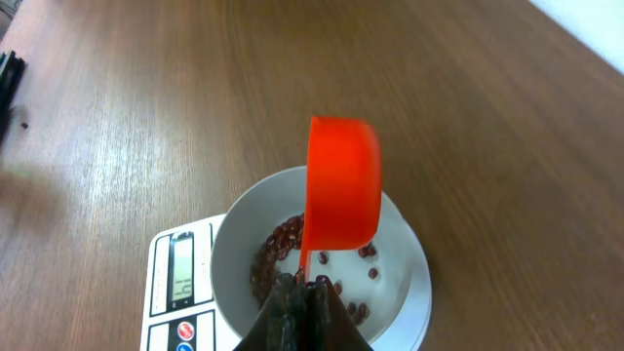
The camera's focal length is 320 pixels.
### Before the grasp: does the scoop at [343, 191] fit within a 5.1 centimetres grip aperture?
Yes

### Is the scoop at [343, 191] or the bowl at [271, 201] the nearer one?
The scoop

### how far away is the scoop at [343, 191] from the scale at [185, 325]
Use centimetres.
Roughly 20.0 centimetres

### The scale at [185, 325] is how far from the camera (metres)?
Roughly 0.237 metres

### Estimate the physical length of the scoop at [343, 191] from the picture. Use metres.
Roughly 0.048 metres

